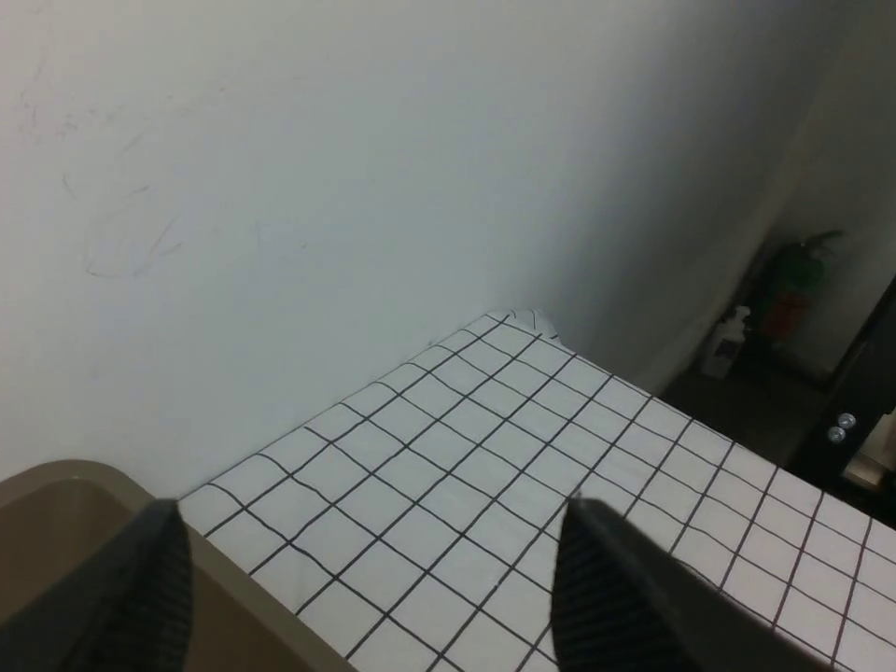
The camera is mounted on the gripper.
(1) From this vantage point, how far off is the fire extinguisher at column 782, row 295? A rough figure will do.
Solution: The fire extinguisher at column 782, row 295 sits about 219 centimeters away.
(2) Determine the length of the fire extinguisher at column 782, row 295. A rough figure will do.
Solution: I'd guess 32 centimeters.
